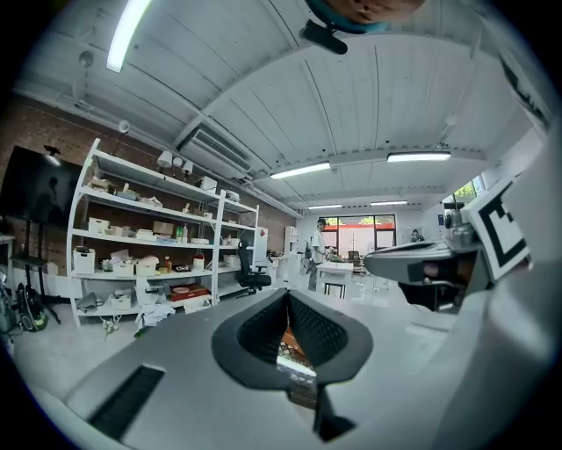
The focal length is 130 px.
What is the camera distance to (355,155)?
85.19 inches

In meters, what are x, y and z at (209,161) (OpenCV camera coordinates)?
(-1.423, -1.199, 2.181)

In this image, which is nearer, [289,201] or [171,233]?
[171,233]

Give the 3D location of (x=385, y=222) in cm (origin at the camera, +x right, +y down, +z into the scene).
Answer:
(421.0, -6.2, 470.8)

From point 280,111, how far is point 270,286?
3.730 m

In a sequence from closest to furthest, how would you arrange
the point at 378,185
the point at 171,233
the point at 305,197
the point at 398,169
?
the point at 171,233, the point at 398,169, the point at 378,185, the point at 305,197

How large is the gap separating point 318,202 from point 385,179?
8.745 ft

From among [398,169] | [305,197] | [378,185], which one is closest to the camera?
[398,169]

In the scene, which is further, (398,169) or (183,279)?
(398,169)

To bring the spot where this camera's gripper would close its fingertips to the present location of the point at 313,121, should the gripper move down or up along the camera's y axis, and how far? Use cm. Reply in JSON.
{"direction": "up", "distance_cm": 158.9}

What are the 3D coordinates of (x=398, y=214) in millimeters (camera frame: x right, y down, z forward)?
(4633, -420, 4409)

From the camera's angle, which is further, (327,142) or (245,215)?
(245,215)

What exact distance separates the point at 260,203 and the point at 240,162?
1.905m

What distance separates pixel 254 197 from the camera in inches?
156.81

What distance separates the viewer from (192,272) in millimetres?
1706

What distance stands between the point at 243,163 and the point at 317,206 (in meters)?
3.124

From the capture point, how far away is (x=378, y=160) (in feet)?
6.425

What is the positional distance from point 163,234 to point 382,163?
4204 millimetres

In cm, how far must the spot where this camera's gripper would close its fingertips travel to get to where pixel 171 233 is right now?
225.5

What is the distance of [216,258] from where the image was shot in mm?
2022

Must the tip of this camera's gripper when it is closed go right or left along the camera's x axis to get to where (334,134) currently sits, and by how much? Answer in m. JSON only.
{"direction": "right", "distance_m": 0.805}

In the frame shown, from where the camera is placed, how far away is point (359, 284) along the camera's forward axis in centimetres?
344.2

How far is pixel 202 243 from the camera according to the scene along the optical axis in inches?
77.50

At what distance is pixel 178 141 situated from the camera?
171.4cm

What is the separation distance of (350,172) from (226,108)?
2.877m

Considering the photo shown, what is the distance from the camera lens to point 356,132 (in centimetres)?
171.7

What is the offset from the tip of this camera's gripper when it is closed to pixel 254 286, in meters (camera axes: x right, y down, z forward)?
(-0.536, 1.030, 2.053)
